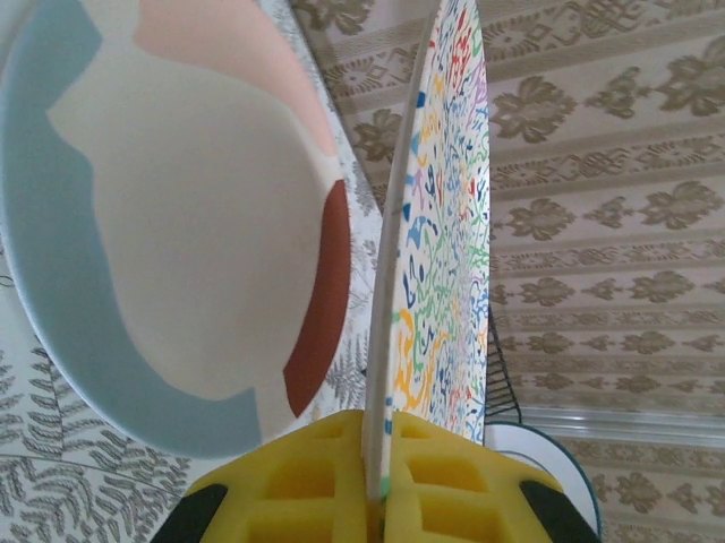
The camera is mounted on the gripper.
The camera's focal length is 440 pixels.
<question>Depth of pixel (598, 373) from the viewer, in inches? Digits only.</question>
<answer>29.5</answer>
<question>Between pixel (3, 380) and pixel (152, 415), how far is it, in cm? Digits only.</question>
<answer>5.3</answer>
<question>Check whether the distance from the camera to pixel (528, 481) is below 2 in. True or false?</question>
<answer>false</answer>
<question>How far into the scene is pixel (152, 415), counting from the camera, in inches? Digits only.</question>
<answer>7.0</answer>
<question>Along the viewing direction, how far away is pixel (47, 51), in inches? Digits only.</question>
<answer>5.9</answer>
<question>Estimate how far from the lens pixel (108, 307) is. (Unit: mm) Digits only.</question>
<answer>168</answer>
